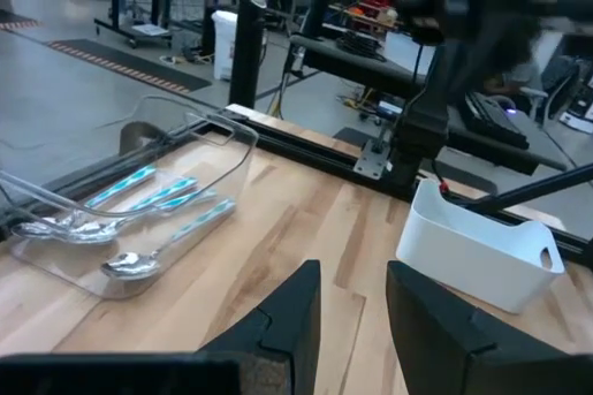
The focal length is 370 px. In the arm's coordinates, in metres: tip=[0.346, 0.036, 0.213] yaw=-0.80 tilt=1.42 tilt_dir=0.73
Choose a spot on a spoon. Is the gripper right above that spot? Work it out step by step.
Spoon: at (131, 266)
Where the gripper would land: below the image
Gap right in the image ≈ -0.154 m
Gap up in the image ≈ 0.214 m
Image right, in the arm's axes = (cos(yaw), sin(yaw)) = (cos(-0.80), sin(-0.80)) = (0.697, -0.717)
Image up, in the arm's axes = (-sin(yaw), cos(yaw)) = (0.717, 0.697)
Move = gap right * image right + gap up * image up = -0.154 * (0.697, -0.717) + 0.214 * (0.717, 0.697) = (0.046, 0.260) m
New position = tip + move = (0.346, 0.036) + (0.046, 0.260) = (0.392, 0.296) m
Length of the move = sqrt(0.046^2 + 0.260^2) = 0.264 m
Lined up (within 0.02 m)? 0.264 >= 0.02, so no
